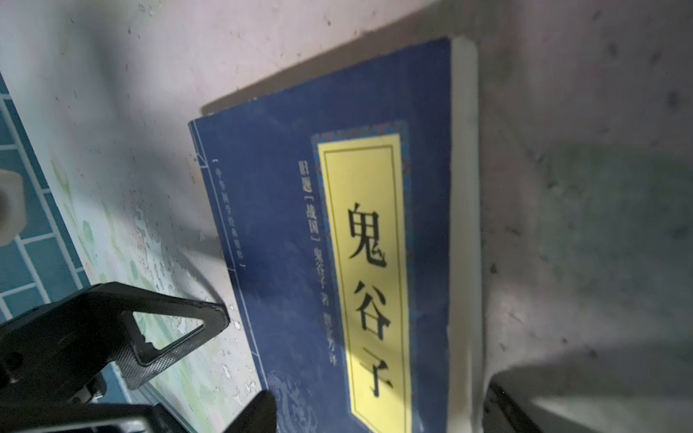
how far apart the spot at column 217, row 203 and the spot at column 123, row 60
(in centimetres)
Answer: around 10.6 cm
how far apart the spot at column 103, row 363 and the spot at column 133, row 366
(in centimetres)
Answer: around 1.6 cm
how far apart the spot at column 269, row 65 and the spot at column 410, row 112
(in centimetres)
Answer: around 6.7 cm
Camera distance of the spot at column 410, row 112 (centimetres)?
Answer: around 6.3 cm
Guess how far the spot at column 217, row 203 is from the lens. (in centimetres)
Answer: around 14.2 cm
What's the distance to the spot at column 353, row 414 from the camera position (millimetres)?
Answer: around 107 mm
